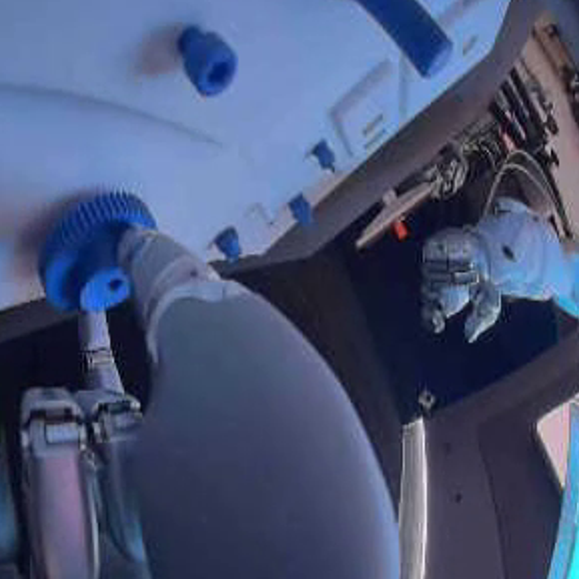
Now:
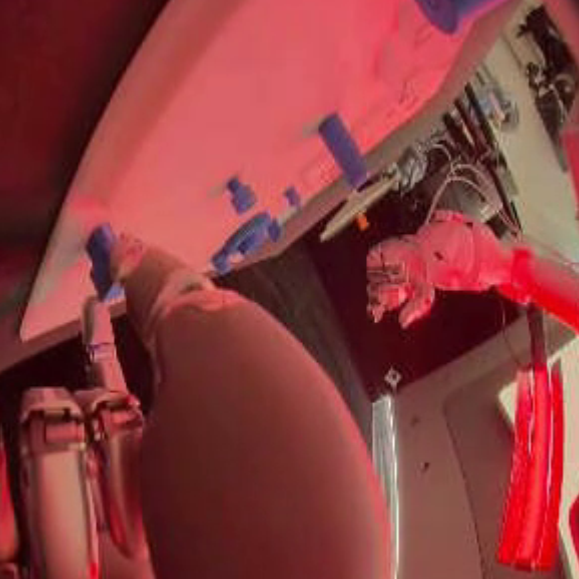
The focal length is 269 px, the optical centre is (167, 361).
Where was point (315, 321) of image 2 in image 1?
[348, 335]
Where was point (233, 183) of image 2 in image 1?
[193, 35]
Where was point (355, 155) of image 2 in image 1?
[425, 14]
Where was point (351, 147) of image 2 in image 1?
[416, 2]
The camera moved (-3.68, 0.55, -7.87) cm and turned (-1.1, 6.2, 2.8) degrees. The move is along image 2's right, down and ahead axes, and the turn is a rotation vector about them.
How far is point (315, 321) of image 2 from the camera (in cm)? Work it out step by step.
Match in image 1: (348, 335)
Lens distortion: too large to triangulate
Estimated depth ~ 164.3 cm
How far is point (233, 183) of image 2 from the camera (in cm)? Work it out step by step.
Match in image 1: (193, 35)
Lens distortion: too large to triangulate
Estimated depth ~ 12.8 cm
